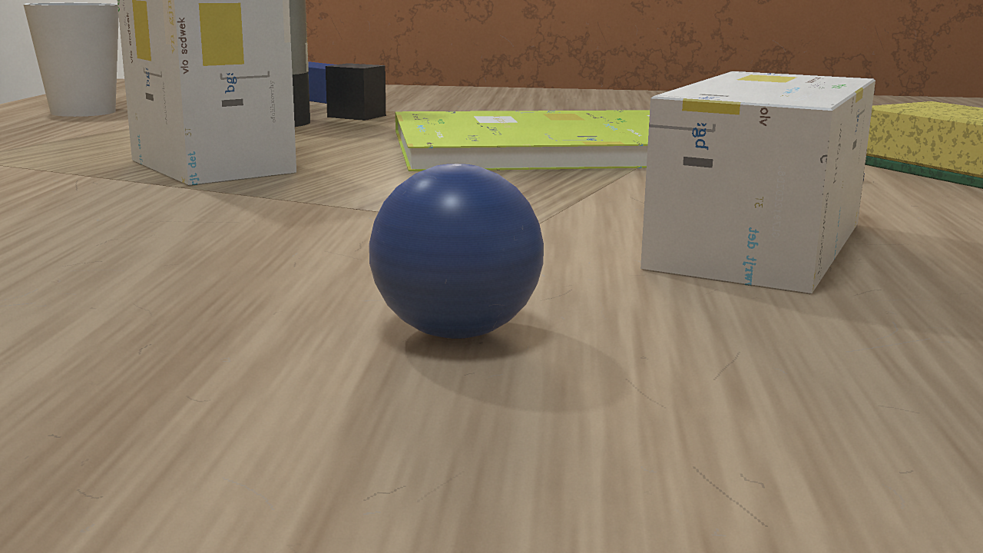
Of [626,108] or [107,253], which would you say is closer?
[107,253]

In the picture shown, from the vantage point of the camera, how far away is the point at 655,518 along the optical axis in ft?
0.724

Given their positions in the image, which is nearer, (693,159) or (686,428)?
(686,428)

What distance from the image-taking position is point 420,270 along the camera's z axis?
299mm

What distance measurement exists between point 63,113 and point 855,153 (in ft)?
2.085

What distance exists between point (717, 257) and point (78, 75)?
0.606 metres

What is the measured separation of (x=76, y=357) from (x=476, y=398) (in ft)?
0.417

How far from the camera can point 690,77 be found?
1.155m

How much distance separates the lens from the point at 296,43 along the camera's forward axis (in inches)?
29.76

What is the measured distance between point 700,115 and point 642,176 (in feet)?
0.722

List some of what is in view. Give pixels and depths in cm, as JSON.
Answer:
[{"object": "book", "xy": [524, 139], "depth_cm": 63.2}, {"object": "box", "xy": [755, 177], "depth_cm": 37.6}]

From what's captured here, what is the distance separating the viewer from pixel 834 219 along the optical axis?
40.6cm

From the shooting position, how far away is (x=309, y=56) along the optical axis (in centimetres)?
118.5

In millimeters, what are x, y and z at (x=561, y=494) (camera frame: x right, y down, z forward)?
(16, 50, 231)

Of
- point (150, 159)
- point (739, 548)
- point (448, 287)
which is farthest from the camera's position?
point (150, 159)

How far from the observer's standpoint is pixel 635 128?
26.88 inches

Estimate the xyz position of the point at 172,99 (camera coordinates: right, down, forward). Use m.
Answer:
(-0.176, -0.098, 0.551)

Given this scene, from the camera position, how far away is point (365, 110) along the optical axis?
0.809 m
